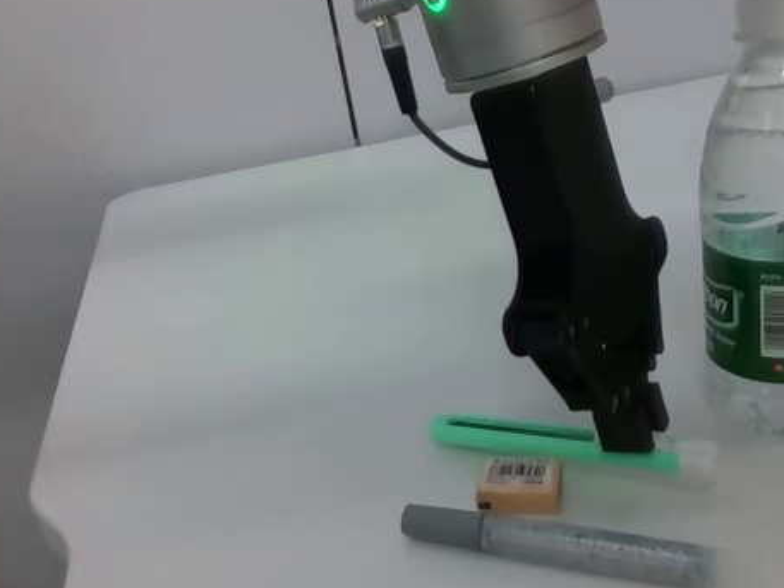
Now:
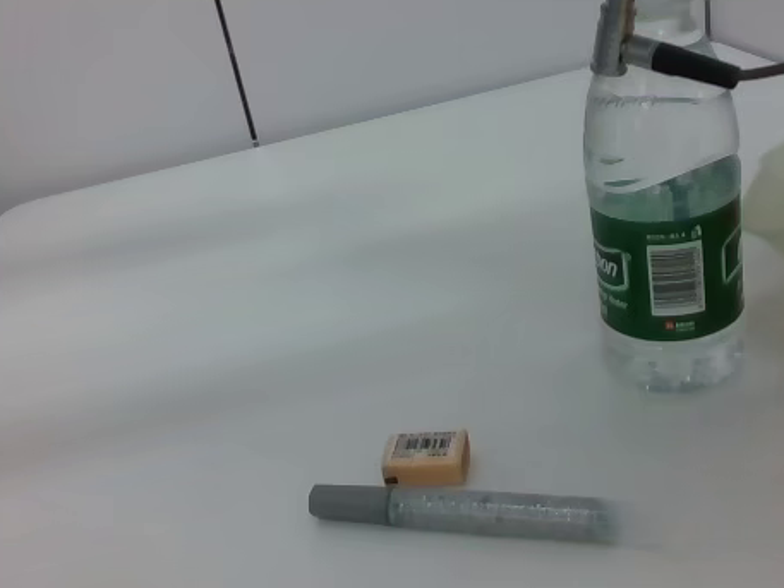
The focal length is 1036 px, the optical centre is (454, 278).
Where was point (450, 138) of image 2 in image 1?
hidden
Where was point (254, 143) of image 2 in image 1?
[356, 142]
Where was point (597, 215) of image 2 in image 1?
[710, 249]
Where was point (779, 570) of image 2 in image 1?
out of view
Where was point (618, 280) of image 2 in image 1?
[727, 317]
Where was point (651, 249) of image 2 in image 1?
[765, 289]
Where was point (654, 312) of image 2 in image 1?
[763, 353]
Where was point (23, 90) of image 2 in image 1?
[137, 82]
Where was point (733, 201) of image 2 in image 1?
out of view
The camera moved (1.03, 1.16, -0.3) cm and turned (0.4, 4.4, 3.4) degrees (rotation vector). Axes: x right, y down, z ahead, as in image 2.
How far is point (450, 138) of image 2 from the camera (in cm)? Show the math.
Same point in image 1: hidden, so can't triangulate
Depth ≈ 77.9 cm
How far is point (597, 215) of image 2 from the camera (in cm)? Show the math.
Same point in image 1: (710, 249)
Lens distortion: small
Without the rotation = (710, 249) rotated by (-0.4, -4.4, -3.4) degrees = (625, 244)
Disparity in y = 244 - 215 = 29 px
Pixels from centre = 244 - 278 = -34 px
Depth = (focal length * move down - pixels from centre * move ahead) / disparity = (1036 * 1.16 - (-34) * (-0.3)) / 29 = (1201.76 - 10.2) / 29 = 1191.56 / 29 = 41.1 cm
